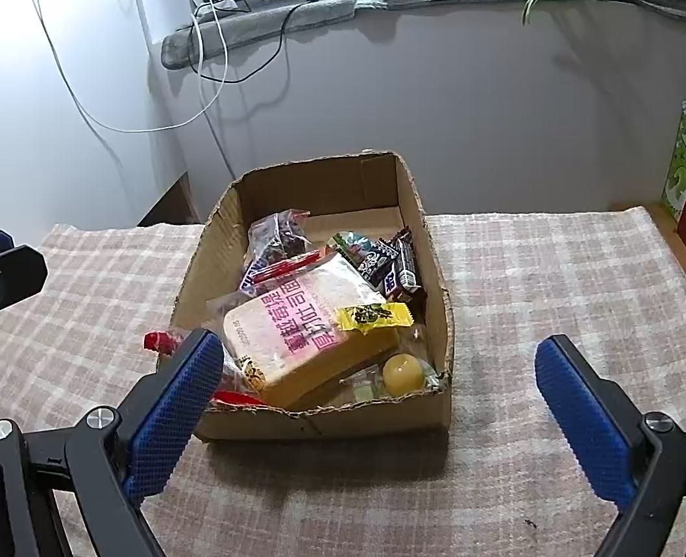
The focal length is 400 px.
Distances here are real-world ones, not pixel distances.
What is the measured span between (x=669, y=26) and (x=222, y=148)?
0.943 meters

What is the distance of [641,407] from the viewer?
194 mm

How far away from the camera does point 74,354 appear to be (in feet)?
1.036

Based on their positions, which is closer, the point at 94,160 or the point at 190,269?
the point at 190,269

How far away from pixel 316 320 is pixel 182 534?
0.166m

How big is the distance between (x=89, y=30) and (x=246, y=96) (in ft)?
1.150

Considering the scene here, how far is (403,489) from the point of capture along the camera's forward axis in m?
0.200

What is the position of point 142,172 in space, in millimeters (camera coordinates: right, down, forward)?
(-416, -202, 727)

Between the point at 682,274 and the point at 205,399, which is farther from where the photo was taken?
the point at 682,274

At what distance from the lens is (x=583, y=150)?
64.5cm

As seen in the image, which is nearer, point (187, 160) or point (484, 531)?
point (484, 531)

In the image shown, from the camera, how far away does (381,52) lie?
1.995 feet

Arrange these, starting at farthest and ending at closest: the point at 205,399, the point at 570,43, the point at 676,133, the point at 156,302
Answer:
the point at 676,133
the point at 570,43
the point at 156,302
the point at 205,399

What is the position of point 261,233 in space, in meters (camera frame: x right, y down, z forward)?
(-0.064, -0.034, 0.311)

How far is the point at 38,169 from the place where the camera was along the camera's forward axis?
1.560ft

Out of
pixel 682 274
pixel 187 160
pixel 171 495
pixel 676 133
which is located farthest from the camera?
pixel 187 160

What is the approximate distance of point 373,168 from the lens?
0.369 meters

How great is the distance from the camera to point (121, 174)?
66.8 centimetres

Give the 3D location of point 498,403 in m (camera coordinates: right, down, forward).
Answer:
(0.094, 0.080, 0.228)

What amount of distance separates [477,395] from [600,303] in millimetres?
125

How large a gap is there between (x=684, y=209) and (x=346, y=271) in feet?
2.330

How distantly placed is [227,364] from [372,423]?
0.269ft

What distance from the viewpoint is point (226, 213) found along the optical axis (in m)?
0.351
